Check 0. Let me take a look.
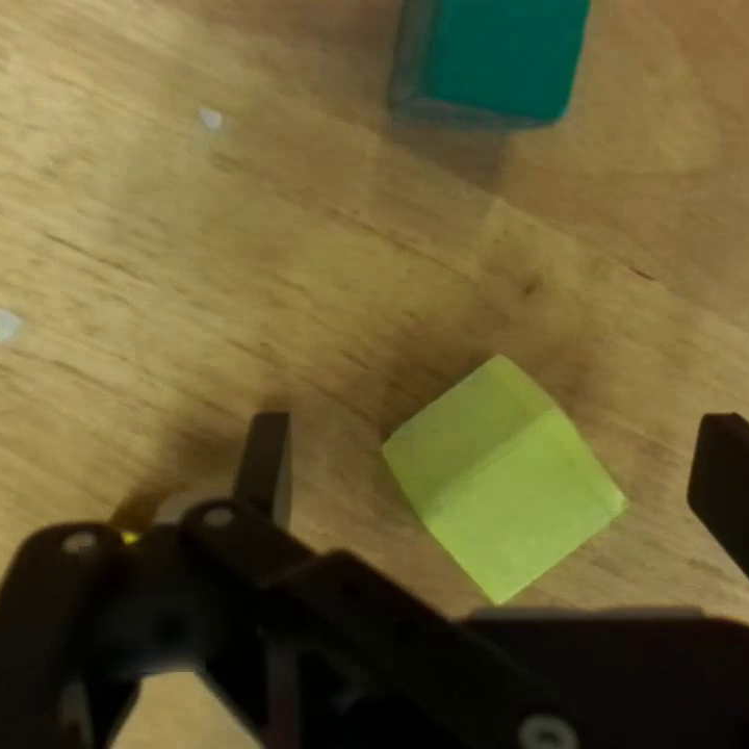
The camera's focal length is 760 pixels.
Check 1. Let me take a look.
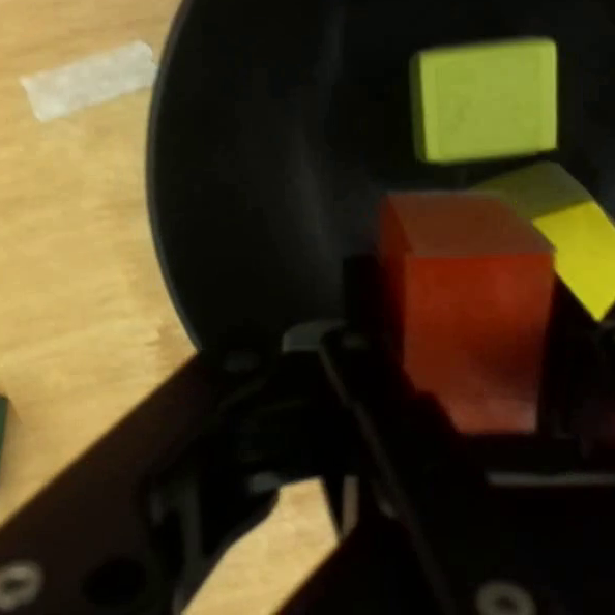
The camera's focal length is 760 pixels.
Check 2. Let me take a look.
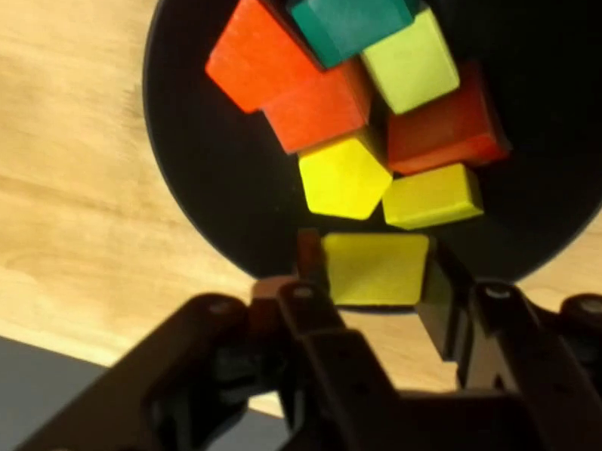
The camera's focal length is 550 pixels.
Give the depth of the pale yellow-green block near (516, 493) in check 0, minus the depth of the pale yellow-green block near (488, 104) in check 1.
-46 mm
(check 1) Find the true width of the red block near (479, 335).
30 mm
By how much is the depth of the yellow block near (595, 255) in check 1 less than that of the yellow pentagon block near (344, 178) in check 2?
42 mm
